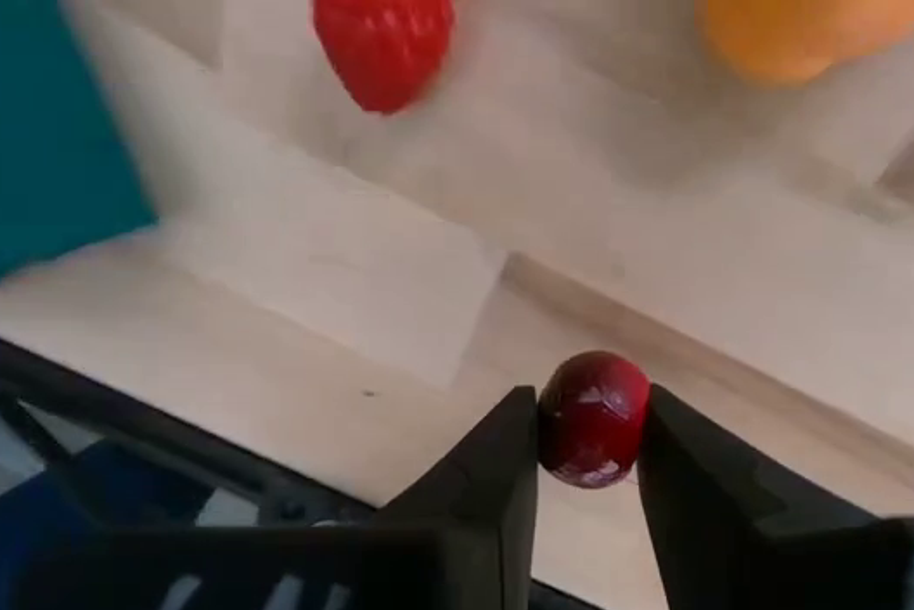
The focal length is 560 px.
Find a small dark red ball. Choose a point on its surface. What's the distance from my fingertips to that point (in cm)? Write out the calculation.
Where the fingertips would meet: pixel (594, 410), depth ≈ 10.9 cm
Small dark red ball: pixel (592, 416), depth ≈ 8.5 cm
Ahead = object depth - fingertip depth = 8.5 - 10.9 = -2.4 cm
Right of the fingertips ≈ -0.3 cm
Down from the fingertips ≈ -0.3 cm
Distance = √(ahead² + right² + down²) = √((-2.4)² + (-0.3)² + (-0.3)²) = 2.4 cm
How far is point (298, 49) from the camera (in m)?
0.108
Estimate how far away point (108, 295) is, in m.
0.145
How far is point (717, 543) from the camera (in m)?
0.066
